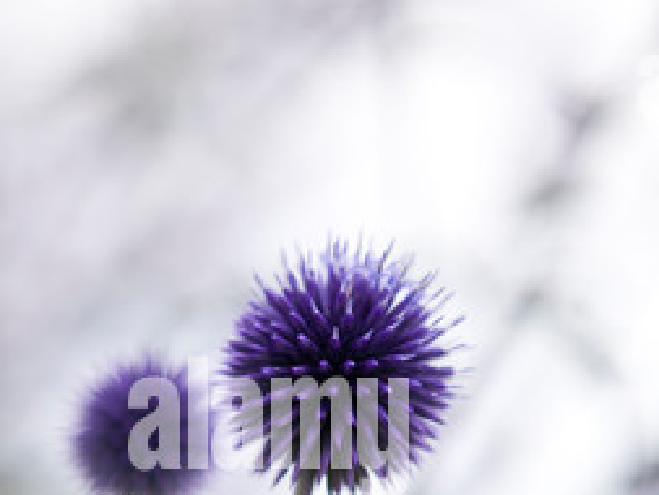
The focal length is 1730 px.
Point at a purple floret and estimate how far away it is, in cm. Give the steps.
Location: (347, 347)
Endpoints: (306, 256), (397, 475)
Size in the image = sqrt((397 - 306)**2 + (475 - 256)**2) = 237 px
Actual size ~ 4.3 cm
Depth = focal length * actual size / size in the image = 1730 * 4.3 / 237 = 31.4 cm
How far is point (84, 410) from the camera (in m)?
0.369
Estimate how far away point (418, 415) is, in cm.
31.5
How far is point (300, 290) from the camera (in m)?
0.314
